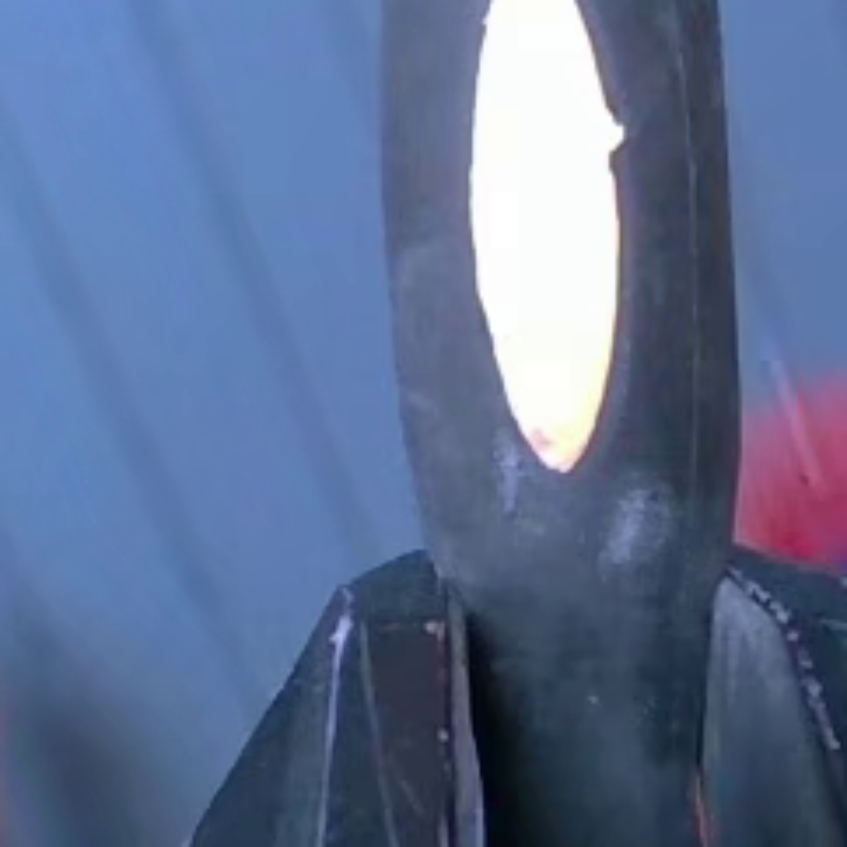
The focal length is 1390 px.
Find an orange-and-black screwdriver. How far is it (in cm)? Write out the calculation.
Position in the image: (547, 337)
Opposite edges: (420, 505), (731, 490)
Apparent span = √((731 - 420)² + (505 - 490)²) = 311 px
Actual span ≈ 2.1 cm
Depth = focal length × actual span / apparent span = 1390 × 2.1 / 311 = 9.4 cm
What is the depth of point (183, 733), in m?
0.224
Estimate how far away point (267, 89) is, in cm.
20.8
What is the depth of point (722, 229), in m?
0.092
